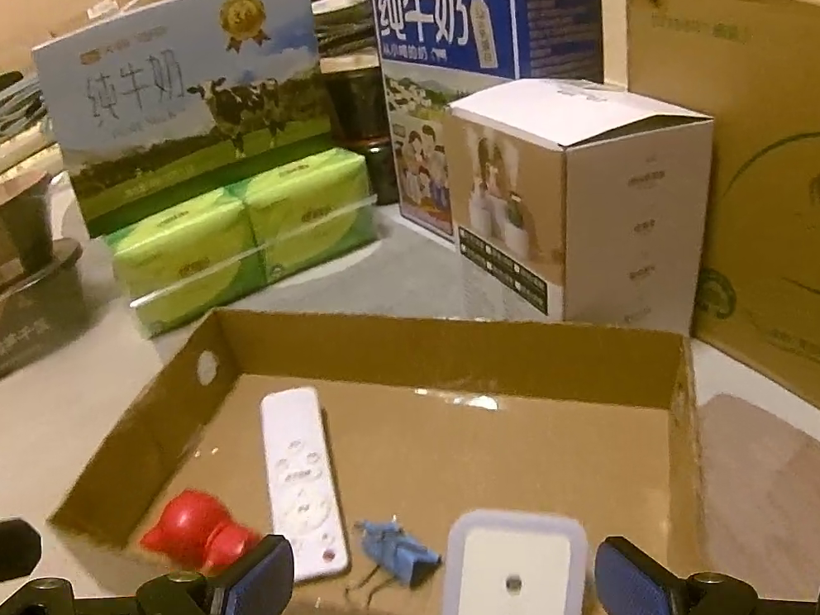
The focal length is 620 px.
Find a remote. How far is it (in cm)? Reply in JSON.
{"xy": [306, 514], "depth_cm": 34.3}
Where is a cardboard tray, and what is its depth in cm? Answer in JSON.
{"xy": [448, 417], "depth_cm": 41.1}
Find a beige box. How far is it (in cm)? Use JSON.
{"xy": [577, 186], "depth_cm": 32.0}
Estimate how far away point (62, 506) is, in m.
0.295
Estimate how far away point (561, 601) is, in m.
0.263
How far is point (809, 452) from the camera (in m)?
0.355
